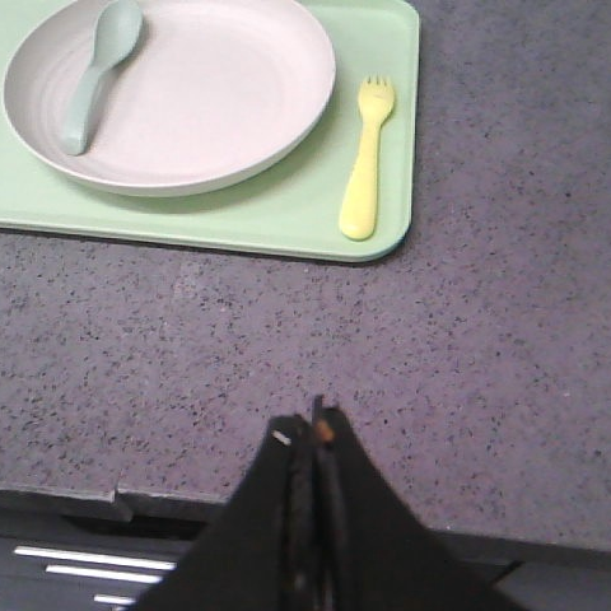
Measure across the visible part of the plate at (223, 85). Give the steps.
True size ≈ 21.5 cm
Edges: (3, 98), (329, 98)
Size in the image = 329 - 3 = 326 px
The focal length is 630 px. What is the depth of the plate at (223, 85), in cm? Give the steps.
Distance = focal length · true size / size in the image = 630 · 21.5 / 326 = 41.5 cm
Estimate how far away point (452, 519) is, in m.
0.288
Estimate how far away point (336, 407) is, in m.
0.320
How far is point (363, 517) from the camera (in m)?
0.078
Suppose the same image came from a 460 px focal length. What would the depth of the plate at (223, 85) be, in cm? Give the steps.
Distance = focal length · true size / size in the image = 460 · 21.5 / 326 = 30.3 cm
